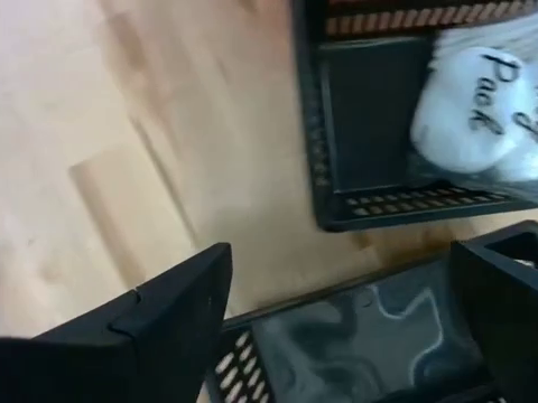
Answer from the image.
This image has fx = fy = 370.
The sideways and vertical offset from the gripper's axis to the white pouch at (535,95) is 7.9cm to the right and 4.3cm up.
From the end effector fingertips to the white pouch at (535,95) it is 10.7cm.
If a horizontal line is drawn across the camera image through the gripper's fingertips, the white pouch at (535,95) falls above it.
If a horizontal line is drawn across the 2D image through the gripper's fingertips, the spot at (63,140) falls above it.
